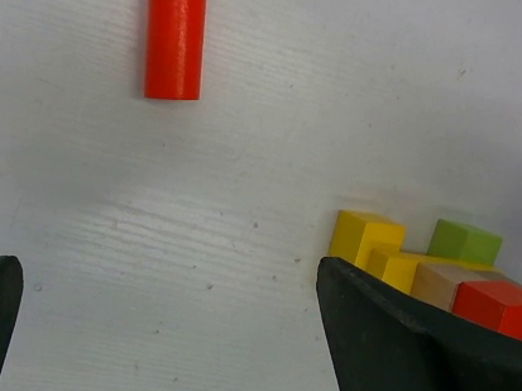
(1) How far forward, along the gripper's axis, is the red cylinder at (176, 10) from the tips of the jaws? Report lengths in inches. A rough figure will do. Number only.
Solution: 4
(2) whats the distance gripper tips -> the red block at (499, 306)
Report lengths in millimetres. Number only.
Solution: 147
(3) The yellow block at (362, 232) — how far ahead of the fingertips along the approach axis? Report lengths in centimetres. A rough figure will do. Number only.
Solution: 8
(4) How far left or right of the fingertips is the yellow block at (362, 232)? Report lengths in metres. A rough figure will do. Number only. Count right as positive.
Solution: +0.09
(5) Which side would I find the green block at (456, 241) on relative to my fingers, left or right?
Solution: right
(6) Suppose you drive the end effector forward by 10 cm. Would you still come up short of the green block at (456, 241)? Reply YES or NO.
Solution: NO.
